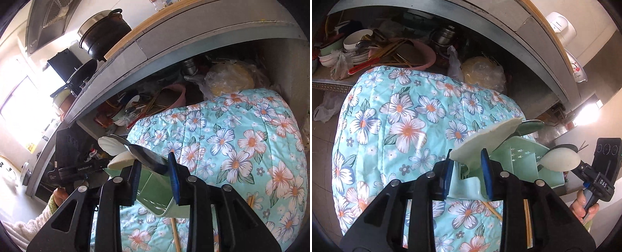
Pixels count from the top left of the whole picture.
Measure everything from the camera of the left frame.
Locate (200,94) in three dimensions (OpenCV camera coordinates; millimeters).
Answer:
(245, -178, 584)

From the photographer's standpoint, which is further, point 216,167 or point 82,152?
point 82,152

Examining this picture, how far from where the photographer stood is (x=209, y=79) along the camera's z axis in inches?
14.94

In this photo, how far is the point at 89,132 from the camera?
1.02 metres

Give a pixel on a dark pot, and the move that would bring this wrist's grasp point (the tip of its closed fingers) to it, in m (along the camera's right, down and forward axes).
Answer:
[104,37], offset (-0.223, -0.449, 0.258)

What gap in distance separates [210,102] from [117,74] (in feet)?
0.98

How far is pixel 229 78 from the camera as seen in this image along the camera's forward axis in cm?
32.3

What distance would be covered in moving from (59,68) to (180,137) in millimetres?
1298

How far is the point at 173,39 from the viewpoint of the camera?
0.19 meters

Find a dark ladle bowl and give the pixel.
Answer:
(149, 157)

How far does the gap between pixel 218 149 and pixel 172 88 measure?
52.0 centimetres

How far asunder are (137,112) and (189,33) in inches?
24.58

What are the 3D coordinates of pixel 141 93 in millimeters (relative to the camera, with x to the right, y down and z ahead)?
(-86, -241, 804)

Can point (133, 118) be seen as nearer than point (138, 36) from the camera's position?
No

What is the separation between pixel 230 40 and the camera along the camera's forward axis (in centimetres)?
16.2

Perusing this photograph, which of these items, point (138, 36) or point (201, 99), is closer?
point (138, 36)

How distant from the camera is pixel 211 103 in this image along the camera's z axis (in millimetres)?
334

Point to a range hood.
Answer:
[48,21]

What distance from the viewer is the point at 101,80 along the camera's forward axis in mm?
357

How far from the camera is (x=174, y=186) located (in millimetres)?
73
